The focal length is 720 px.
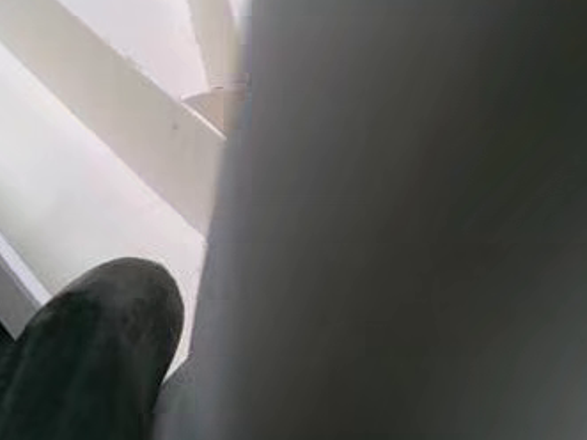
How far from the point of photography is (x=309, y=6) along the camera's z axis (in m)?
0.048

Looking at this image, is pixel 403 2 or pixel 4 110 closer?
pixel 403 2

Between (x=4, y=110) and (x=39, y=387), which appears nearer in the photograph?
(x=39, y=387)

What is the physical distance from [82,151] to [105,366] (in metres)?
0.134

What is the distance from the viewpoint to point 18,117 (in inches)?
7.55

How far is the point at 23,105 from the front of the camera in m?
0.195

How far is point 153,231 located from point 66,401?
0.116 m

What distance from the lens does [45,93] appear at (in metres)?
0.200

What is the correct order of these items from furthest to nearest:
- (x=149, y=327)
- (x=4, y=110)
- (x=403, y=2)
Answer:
(x=4, y=110), (x=149, y=327), (x=403, y=2)

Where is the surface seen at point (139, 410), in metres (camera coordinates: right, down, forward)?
(-0.014, 0.018, 0.066)

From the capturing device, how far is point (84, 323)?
0.068m

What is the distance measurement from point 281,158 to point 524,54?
19 mm

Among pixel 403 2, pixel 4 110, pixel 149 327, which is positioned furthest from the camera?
pixel 4 110

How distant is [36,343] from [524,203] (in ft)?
0.151

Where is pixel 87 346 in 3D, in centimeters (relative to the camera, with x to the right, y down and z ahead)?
(-1.9, 1.2, 6.5)

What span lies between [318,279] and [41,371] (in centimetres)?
2.7

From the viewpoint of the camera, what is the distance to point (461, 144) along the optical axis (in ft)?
0.158

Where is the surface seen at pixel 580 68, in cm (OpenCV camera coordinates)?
(1.8, -0.9, 4.5)

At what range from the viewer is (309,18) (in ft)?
0.159

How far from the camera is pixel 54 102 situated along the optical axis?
0.652 ft

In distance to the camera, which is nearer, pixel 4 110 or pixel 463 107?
pixel 463 107

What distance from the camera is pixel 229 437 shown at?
0.200 feet
